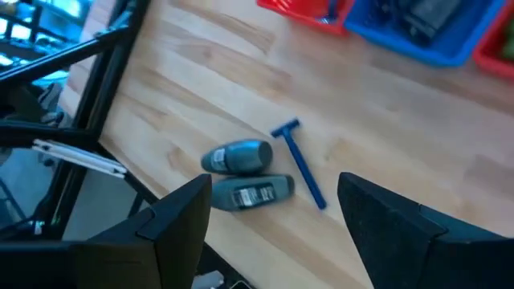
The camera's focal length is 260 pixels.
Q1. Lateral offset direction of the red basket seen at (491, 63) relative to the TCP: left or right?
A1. right

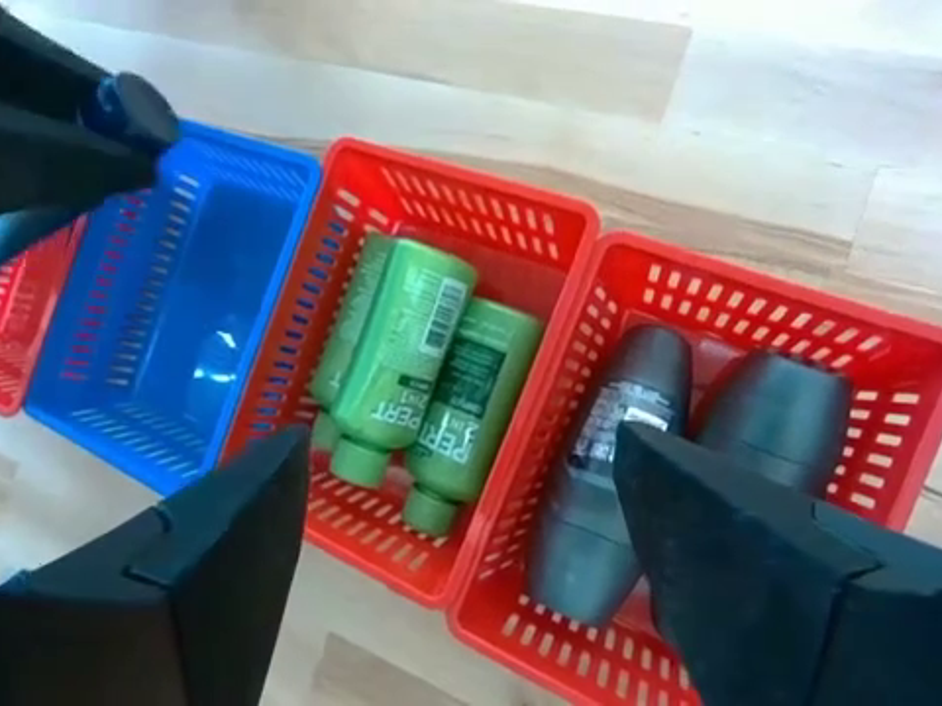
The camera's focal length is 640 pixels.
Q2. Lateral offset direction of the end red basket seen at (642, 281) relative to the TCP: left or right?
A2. right

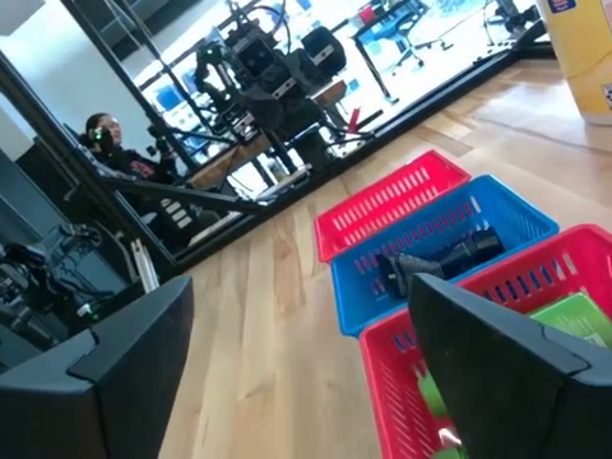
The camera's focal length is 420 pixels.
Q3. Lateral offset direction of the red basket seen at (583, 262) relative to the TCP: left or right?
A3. right

